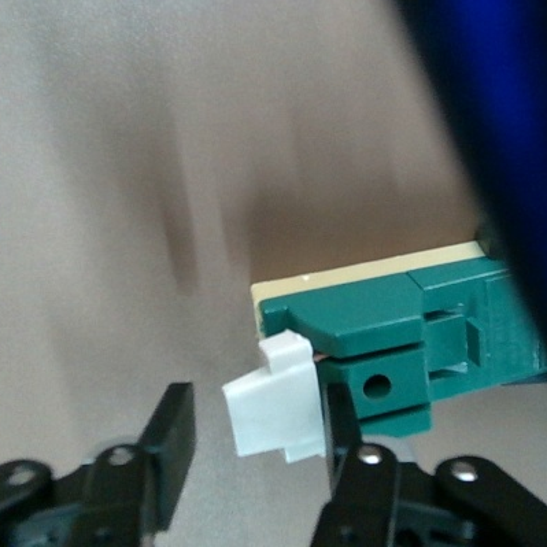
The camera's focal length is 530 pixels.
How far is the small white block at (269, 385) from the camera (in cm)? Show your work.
Physical size ≈ 3.3 cm
Edges: (262, 340), (280, 449)
Apparent size = sqrt((280 - 262)^2 + (449 - 340)^2) = 110 px
Depth = focal length * physical size / apparent size = 530 * 3.3 / 110 = 15.9 cm
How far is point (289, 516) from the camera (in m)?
0.22
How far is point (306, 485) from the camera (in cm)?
21.7
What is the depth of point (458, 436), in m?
0.22
